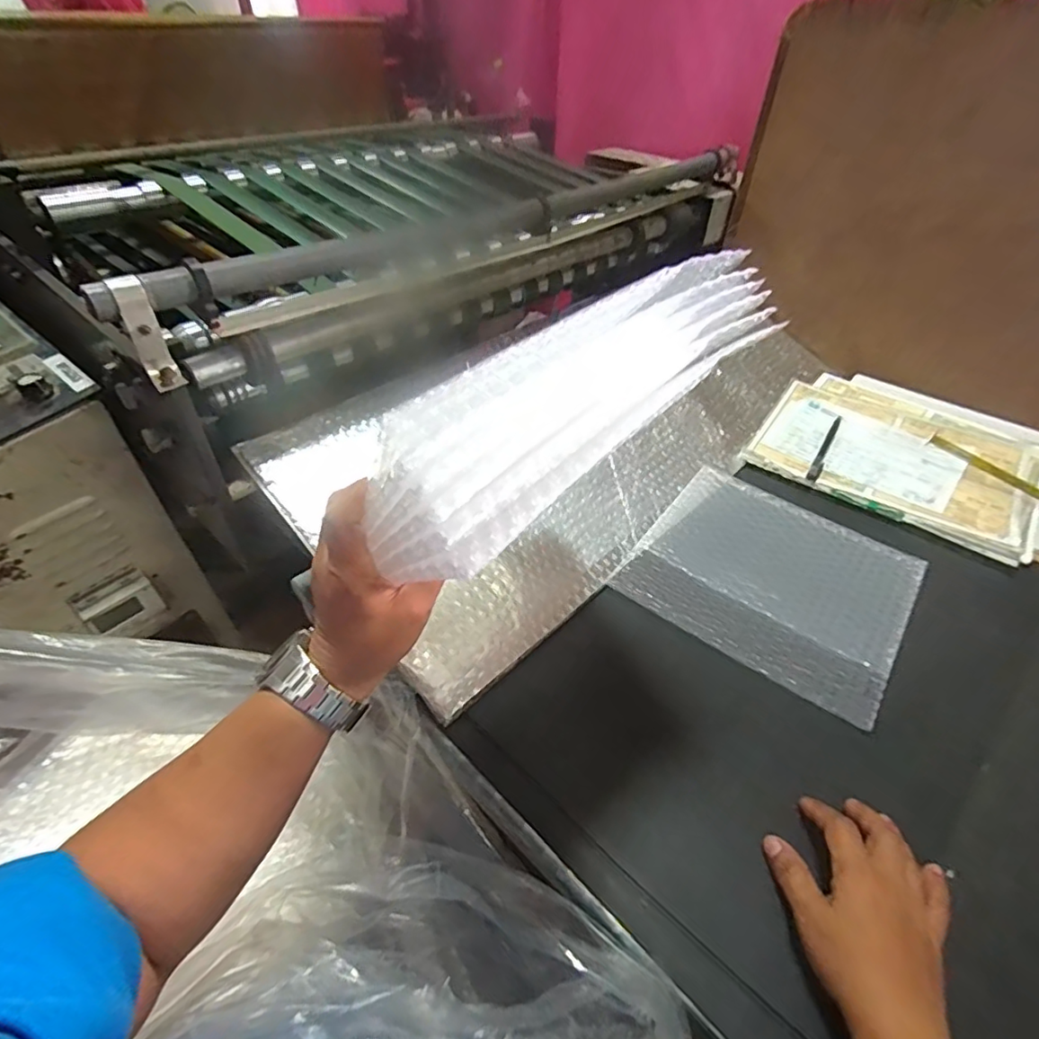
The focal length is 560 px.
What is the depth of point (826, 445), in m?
0.730
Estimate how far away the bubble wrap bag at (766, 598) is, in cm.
57.9
